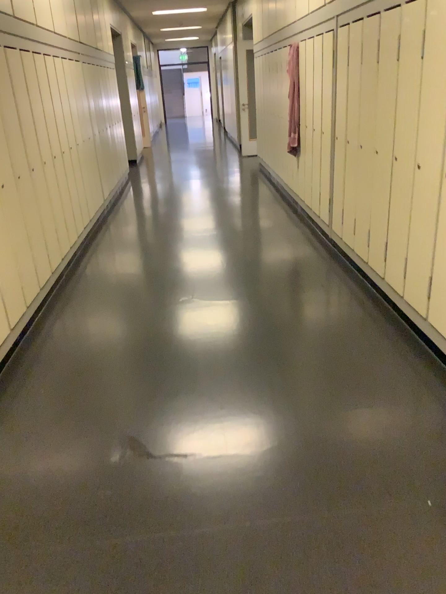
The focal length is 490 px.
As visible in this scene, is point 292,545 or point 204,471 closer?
point 292,545

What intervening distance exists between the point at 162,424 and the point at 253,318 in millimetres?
1151

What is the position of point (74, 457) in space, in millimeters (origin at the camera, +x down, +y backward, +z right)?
(721, -2137, -638)

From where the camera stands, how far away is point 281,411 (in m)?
2.34

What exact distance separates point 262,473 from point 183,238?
3.27 meters

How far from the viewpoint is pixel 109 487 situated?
196 centimetres

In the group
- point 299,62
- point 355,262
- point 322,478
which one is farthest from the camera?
point 299,62

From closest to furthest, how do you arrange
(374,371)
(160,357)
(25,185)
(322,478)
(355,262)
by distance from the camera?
(322,478), (374,371), (160,357), (25,185), (355,262)

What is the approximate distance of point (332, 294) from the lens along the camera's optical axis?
11.5 ft

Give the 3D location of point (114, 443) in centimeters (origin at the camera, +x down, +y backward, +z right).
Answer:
(68, -221, -48)

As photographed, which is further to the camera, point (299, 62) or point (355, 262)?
point (299, 62)

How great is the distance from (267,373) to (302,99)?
336 centimetres

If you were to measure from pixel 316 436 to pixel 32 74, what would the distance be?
3269 millimetres

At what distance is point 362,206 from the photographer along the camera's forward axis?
3.53 meters

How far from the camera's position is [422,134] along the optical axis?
8.21ft

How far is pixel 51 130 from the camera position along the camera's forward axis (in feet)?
13.2

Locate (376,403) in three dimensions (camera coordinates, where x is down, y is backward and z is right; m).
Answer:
(0.54, -2.34, 0.73)

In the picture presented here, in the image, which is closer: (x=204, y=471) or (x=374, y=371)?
(x=204, y=471)

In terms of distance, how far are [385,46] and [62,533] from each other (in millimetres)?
2948

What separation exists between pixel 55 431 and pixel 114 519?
657mm

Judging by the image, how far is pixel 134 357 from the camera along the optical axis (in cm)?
289

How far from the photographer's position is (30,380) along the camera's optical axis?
273cm

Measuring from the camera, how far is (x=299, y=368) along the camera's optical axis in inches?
105
